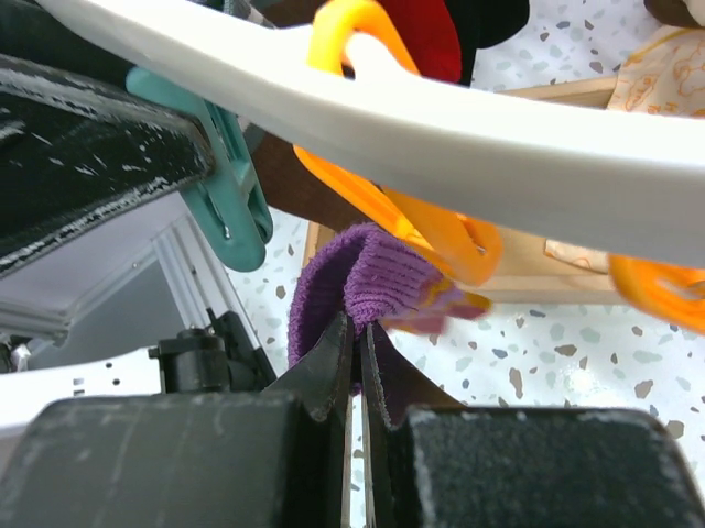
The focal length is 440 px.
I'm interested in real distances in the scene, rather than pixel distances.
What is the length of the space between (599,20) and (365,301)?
593mm

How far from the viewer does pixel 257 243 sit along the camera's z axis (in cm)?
11.6

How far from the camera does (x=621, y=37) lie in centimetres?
51.8

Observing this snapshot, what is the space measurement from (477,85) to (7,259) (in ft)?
1.89

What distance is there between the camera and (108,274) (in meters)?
0.69

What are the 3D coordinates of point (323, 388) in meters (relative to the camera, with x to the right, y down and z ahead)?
(-0.007, 0.022, 0.082)

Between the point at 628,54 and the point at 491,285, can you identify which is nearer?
the point at 491,285

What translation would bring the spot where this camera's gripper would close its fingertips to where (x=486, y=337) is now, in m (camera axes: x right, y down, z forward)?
(0.138, 0.055, 0.323)

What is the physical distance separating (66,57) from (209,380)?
36.9cm

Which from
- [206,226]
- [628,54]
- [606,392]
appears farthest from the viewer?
[628,54]

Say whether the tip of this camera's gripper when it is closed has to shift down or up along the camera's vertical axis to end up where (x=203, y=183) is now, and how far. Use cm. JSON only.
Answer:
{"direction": "up", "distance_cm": 3.8}

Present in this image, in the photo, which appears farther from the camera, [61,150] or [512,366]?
[512,366]

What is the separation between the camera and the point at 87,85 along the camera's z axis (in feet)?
0.28

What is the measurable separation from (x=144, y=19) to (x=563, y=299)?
45.0cm

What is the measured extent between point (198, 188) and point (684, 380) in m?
0.47

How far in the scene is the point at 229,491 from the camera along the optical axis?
30 millimetres

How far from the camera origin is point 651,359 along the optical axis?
16.30 inches

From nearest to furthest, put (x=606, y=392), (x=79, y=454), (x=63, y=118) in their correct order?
(x=79, y=454) < (x=63, y=118) < (x=606, y=392)

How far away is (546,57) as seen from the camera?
1.791ft

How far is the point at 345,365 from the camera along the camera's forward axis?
0.320 feet

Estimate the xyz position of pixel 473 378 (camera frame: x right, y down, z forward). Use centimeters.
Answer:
(12.0, 11.6, 46.4)

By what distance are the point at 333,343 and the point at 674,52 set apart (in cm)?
51.5

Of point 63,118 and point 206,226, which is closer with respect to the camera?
point 63,118

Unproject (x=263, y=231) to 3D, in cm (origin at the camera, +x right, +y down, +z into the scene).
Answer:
(-2.8, -1.1, 12.4)

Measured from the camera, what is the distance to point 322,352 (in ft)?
0.34

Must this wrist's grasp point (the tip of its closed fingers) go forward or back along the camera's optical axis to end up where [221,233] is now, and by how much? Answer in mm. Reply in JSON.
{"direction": "back", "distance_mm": 38}

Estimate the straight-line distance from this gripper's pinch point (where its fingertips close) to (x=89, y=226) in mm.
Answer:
84
